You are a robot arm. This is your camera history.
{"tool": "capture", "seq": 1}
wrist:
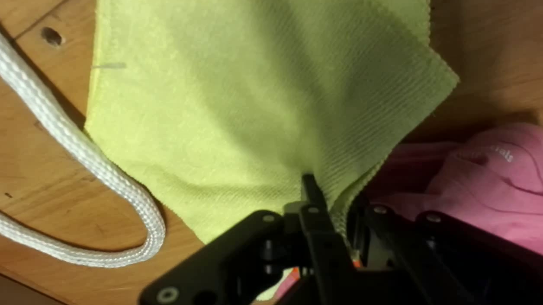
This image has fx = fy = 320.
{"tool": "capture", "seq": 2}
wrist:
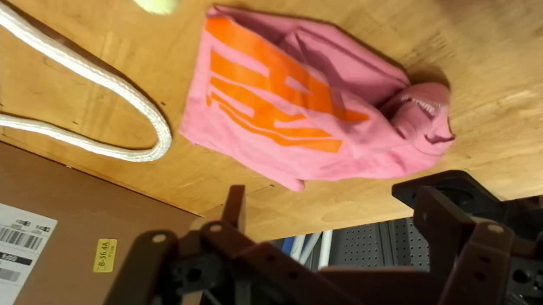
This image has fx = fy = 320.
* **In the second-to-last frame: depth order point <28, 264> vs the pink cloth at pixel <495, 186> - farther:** point <28, 264>
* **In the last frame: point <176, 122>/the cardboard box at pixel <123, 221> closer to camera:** point <176, 122>
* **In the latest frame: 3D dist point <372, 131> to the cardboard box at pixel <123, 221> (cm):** 45.2
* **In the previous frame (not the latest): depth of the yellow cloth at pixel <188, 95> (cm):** 16.4
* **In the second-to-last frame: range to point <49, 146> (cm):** 21.3
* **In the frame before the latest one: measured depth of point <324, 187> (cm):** 15.1
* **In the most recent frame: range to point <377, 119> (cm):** 19.2
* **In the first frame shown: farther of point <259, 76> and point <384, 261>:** point <259, 76>
